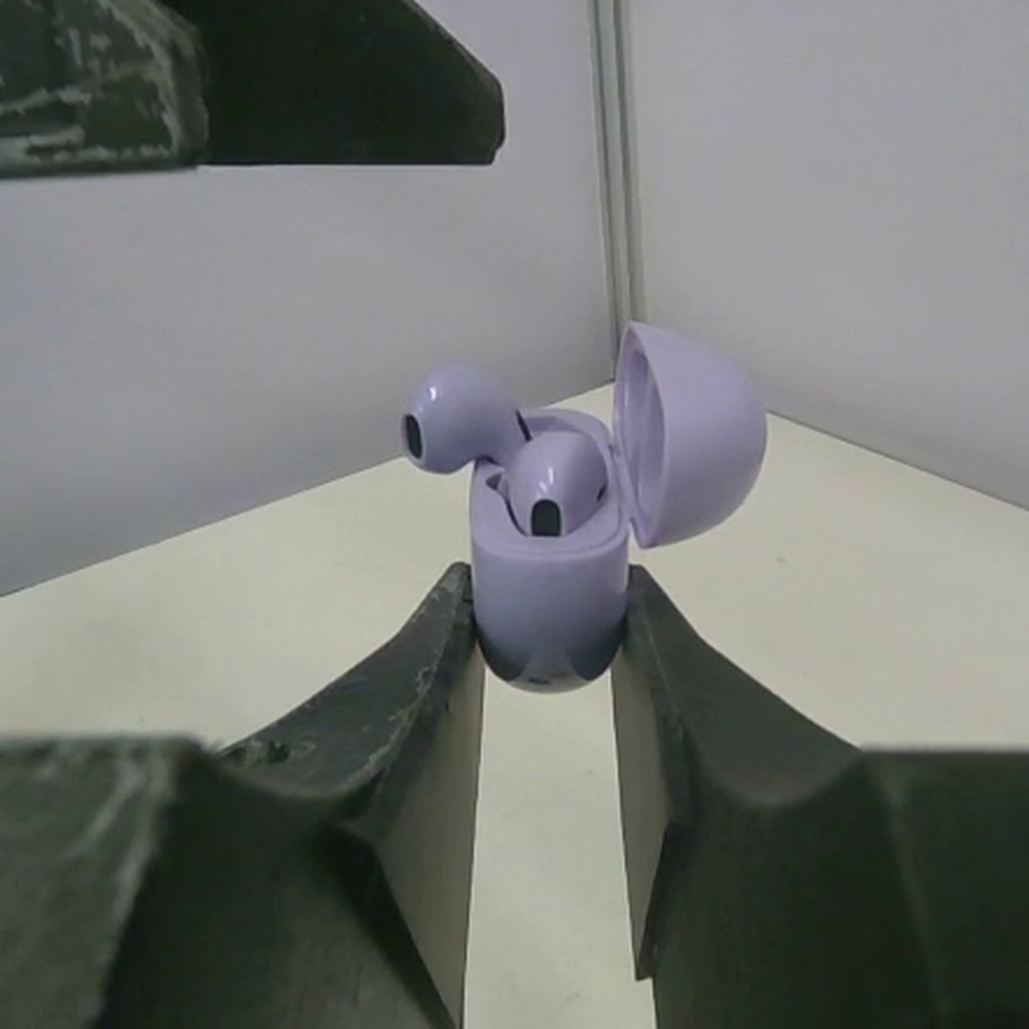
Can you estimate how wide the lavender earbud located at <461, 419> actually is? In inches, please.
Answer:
0.6 inches
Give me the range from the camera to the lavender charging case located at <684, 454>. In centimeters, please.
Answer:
10.4 centimeters
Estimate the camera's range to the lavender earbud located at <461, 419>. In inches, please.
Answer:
4.8 inches
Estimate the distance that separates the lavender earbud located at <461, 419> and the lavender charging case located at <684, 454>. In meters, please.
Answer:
0.033 meters
